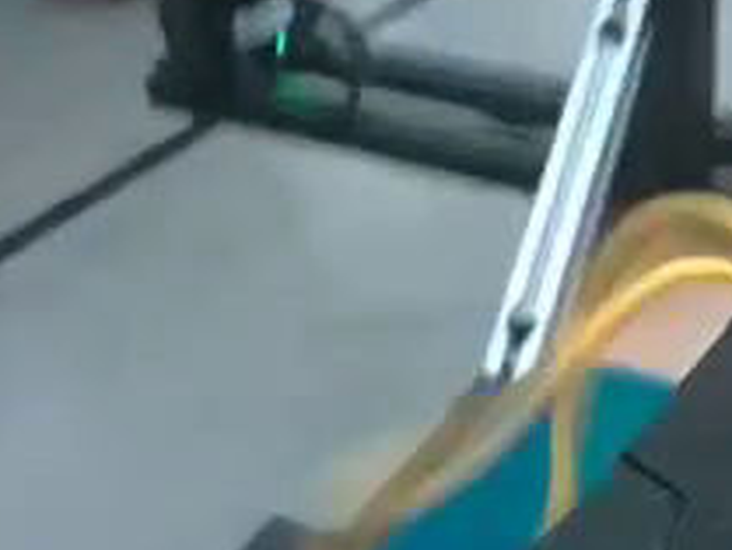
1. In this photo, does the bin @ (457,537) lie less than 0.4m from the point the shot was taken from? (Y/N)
Y
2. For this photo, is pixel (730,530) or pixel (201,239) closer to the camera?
pixel (730,530)
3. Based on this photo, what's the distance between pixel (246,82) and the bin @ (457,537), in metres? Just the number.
0.334
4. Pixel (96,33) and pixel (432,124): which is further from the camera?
pixel (96,33)
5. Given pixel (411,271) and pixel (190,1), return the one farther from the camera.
pixel (411,271)
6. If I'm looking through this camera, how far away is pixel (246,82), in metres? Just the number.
0.568
